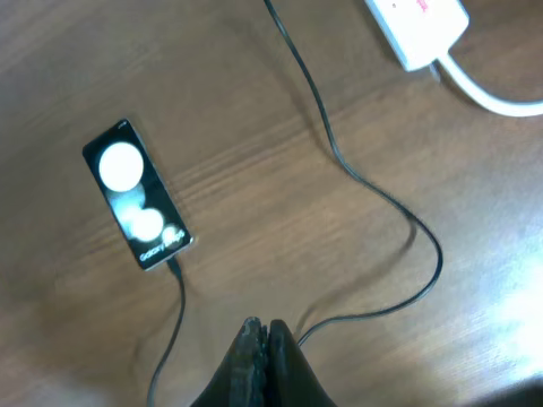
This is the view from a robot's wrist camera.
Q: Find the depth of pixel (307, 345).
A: about 37.6 centimetres
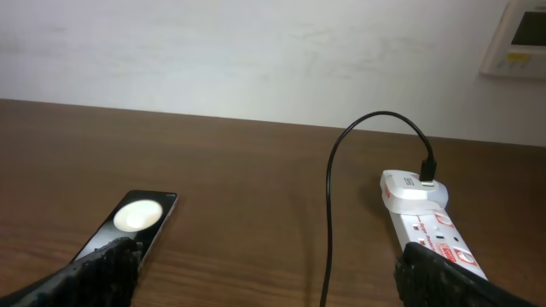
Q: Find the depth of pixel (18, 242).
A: about 30.8 centimetres
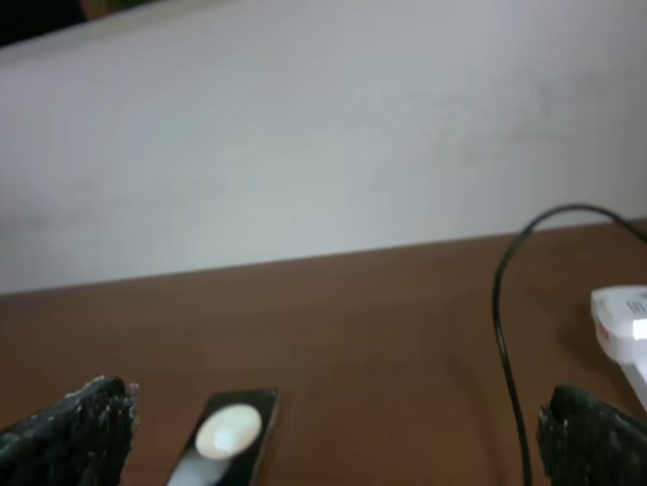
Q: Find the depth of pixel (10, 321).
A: about 71.8 centimetres
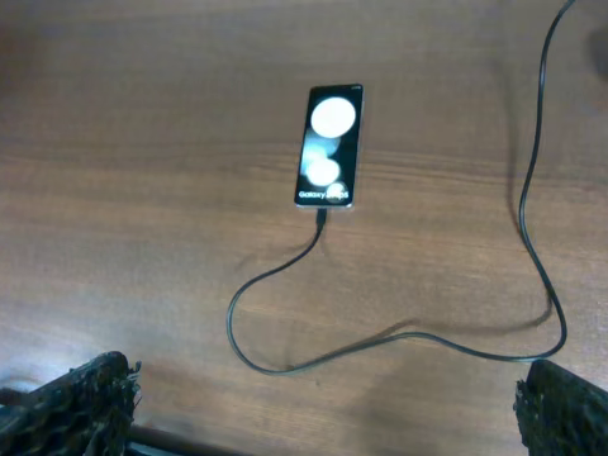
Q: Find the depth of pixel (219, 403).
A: about 44.5 centimetres
